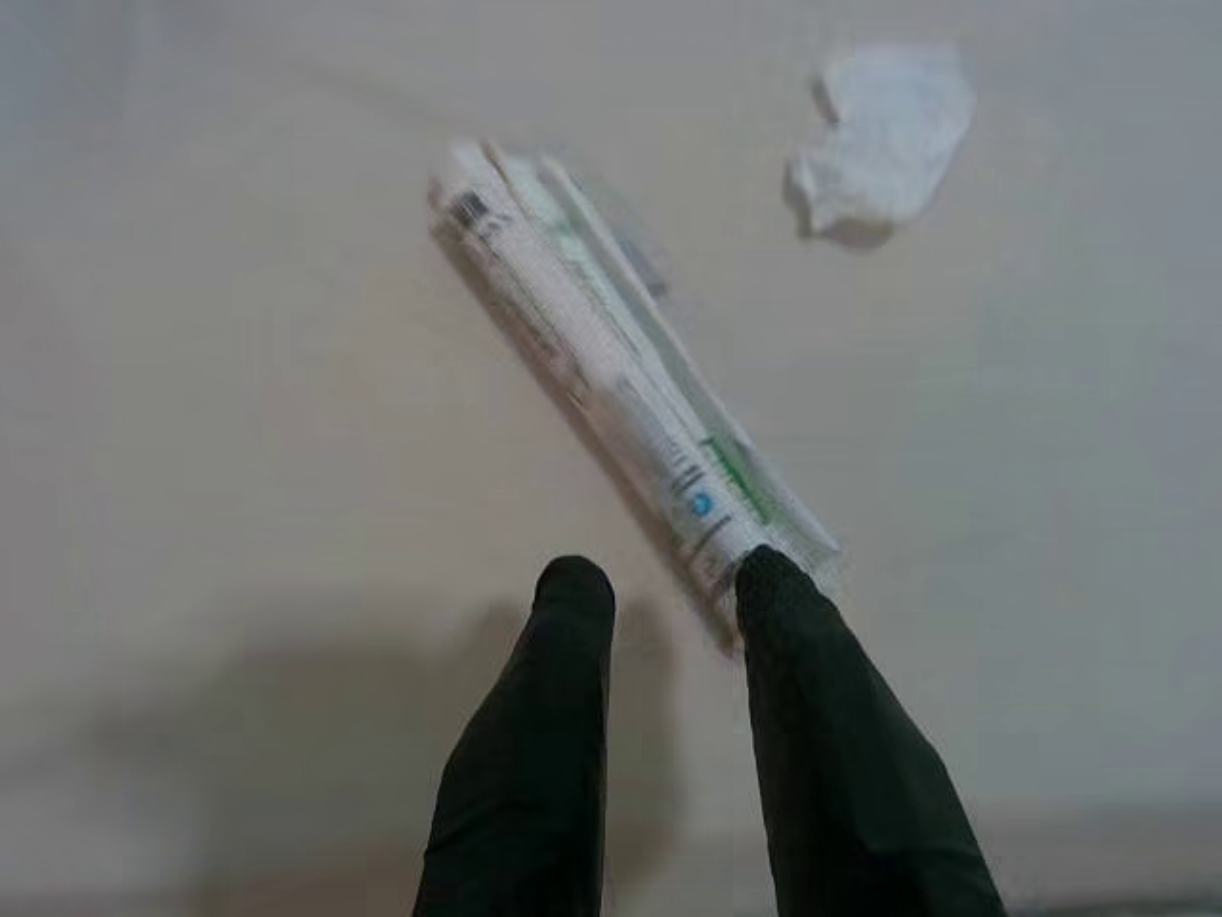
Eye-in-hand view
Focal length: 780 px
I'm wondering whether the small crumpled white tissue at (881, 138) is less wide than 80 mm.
Yes

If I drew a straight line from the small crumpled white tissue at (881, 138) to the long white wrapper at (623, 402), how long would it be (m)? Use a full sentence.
The small crumpled white tissue at (881, 138) and the long white wrapper at (623, 402) sit about 0.102 m from each other.

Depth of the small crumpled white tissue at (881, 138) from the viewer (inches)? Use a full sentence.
The distance from the camera to the small crumpled white tissue at (881, 138) is 7.8 in.

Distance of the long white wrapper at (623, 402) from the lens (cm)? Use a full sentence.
The camera sees the long white wrapper at (623, 402) at a depth of 16.7 cm.

